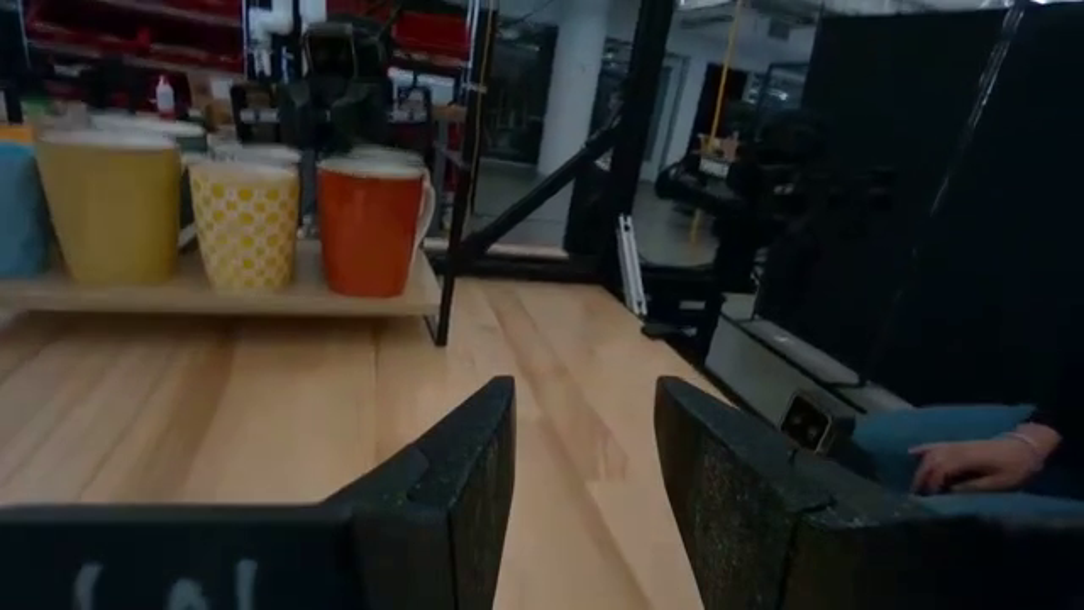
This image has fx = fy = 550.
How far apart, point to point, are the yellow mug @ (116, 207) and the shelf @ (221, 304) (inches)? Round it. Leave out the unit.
4

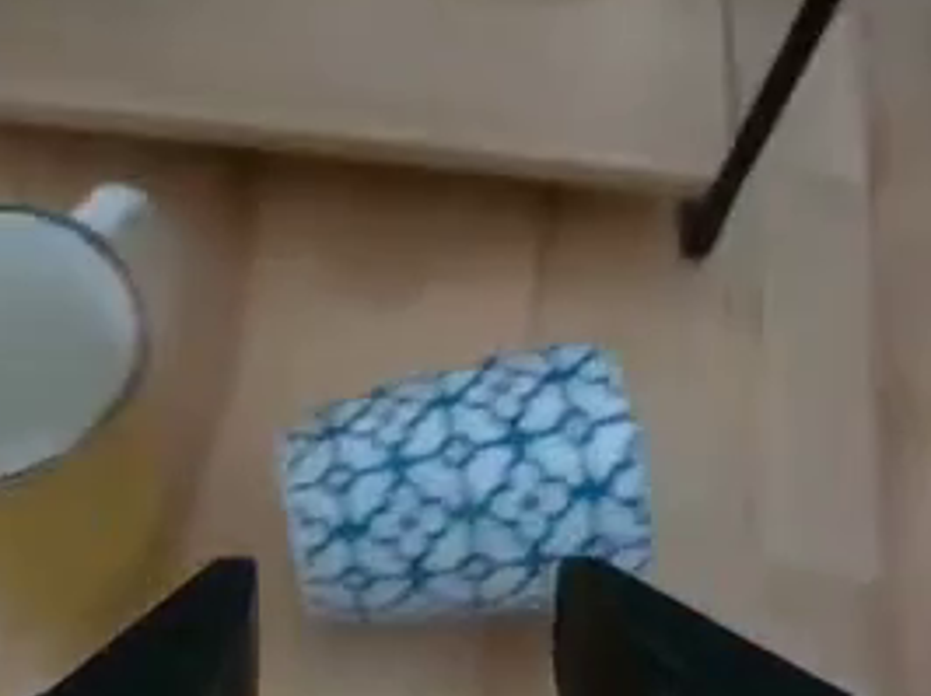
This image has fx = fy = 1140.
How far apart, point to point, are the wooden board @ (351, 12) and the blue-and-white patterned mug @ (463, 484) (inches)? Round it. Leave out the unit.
10

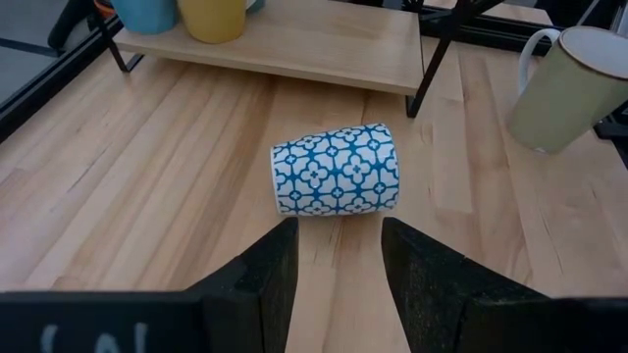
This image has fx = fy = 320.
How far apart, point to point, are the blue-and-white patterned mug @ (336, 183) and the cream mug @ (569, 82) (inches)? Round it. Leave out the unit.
11

